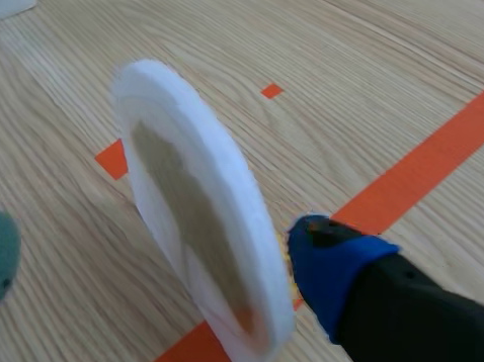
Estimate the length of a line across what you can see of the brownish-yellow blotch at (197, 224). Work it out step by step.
Physical size ≈ 5.8 cm
Edges: (149, 129), (252, 329)
Size in the image = √((252 − 149)² + (329 − 129)²) = 225 px
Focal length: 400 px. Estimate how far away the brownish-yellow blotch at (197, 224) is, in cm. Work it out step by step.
Distance = focal length × physical size ÷ size in the image = 400 × 5.8 ÷ 225 = 10.3 cm
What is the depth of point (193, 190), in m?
0.09
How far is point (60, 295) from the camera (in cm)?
16.7
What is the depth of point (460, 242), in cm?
16.5
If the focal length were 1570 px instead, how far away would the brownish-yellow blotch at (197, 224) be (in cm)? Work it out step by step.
Distance = focal length × physical size ÷ size in the image = 1570 × 5.8 ÷ 225 = 40.5 cm
